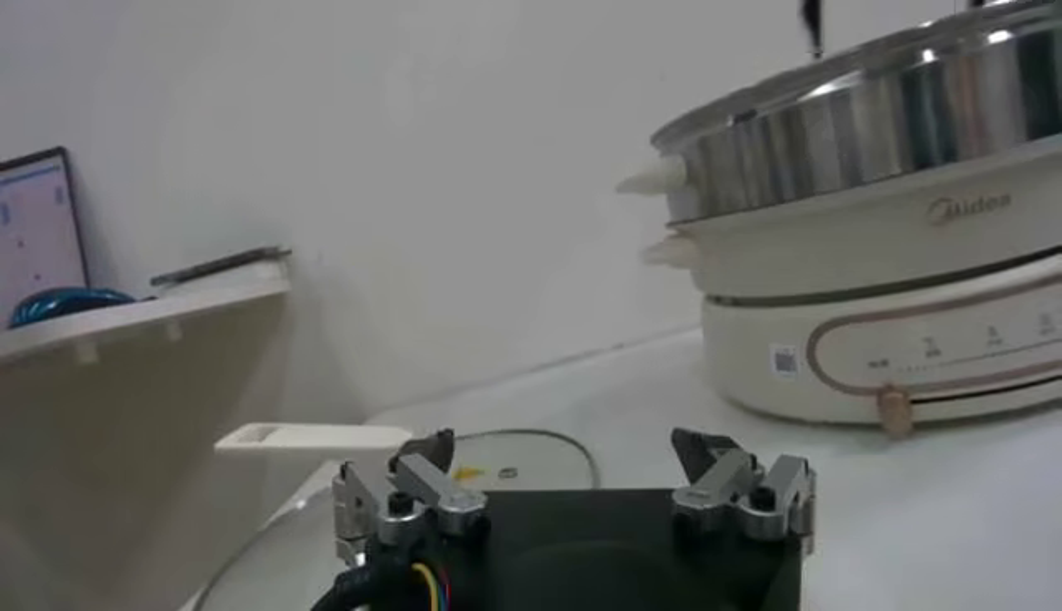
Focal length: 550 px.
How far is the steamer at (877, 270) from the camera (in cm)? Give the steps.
True span: about 21.3 cm
Edge pixels: (831, 57), (911, 425)
Span in pixels = sqrt((911 - 831)^2 + (425 - 57)^2) = 377 px
Distance from the camera = focal length * true span / span in pixels = 550 * 21.3 / 377 = 31.1 cm
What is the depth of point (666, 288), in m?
0.741
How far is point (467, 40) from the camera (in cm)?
71.5
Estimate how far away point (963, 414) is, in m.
0.305
